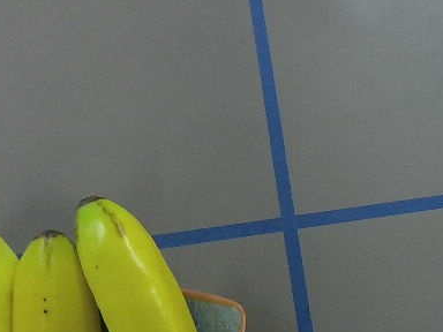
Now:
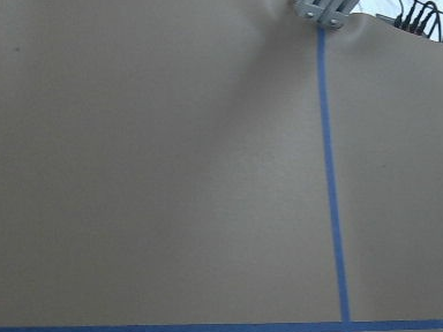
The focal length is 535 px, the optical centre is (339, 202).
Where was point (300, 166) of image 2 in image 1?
out of view
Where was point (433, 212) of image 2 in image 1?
out of view
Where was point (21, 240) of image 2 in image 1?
[421, 112]
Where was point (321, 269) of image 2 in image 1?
out of view
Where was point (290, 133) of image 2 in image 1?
out of view
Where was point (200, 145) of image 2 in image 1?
out of view
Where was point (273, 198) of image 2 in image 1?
out of view
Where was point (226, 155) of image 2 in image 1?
out of view
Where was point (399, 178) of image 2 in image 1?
out of view
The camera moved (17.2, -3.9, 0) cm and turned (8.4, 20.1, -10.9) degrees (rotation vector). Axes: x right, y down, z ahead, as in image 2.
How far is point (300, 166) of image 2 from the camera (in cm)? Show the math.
Same point in image 1: out of view, so can't triangulate
Depth ≈ 57.4 cm
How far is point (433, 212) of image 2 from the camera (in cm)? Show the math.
Same point in image 1: out of view, so can't triangulate
Depth ≈ 64.6 cm
